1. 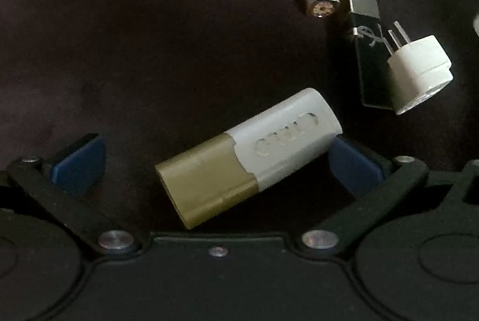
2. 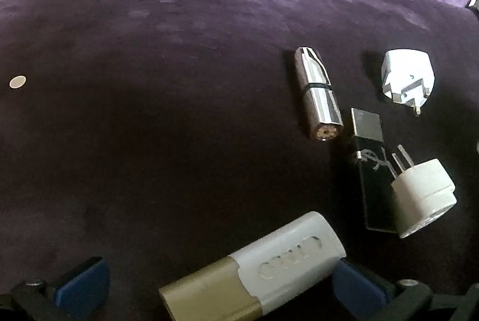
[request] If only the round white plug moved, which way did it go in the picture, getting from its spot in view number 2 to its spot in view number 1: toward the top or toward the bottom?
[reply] toward the top
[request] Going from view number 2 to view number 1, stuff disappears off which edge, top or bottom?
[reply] top
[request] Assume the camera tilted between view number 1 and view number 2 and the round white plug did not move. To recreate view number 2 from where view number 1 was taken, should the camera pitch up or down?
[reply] up
